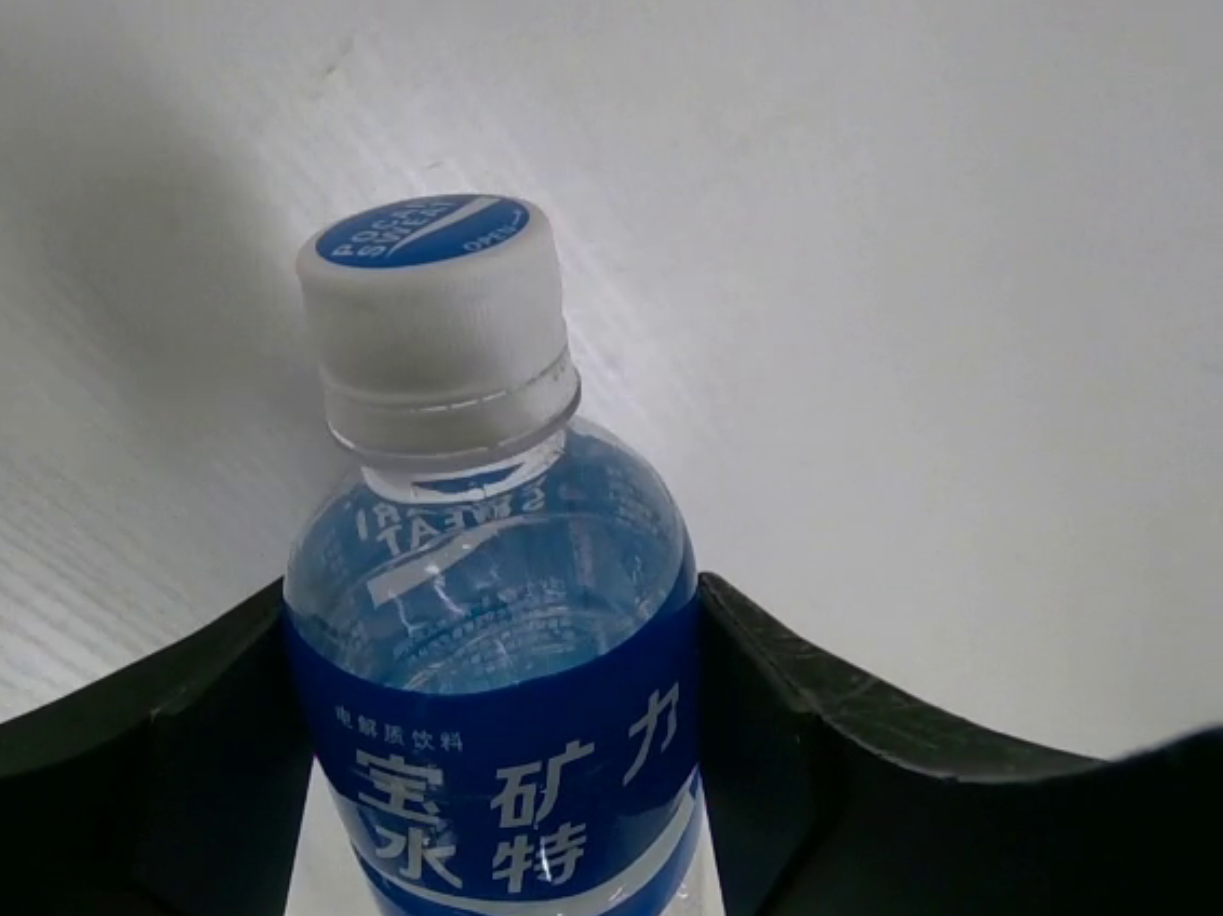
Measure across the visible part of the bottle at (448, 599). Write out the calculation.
Physical span ≈ 5.5 cm
Edges: (285, 604), (693, 594)
Span in pixels = √((693 − 285)² + (604 − 594)²) = 408 px
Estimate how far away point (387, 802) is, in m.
0.106
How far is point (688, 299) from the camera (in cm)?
20.7
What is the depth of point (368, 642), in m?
0.101
